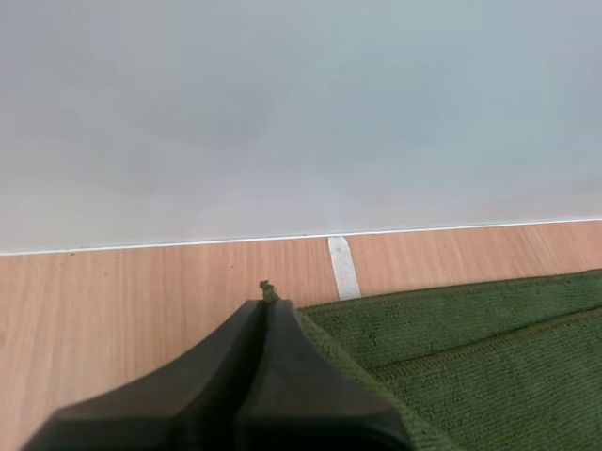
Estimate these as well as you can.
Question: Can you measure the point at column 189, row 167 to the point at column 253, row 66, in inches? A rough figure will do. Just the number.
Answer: 2

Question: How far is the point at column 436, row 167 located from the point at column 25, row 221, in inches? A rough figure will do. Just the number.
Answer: 6

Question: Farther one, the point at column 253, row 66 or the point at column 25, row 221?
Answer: point at column 25, row 221

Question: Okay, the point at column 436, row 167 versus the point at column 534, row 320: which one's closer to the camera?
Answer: point at column 436, row 167

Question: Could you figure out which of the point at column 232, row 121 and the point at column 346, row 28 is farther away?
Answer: point at column 232, row 121

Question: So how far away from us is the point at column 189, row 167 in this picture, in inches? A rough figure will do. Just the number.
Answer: 5

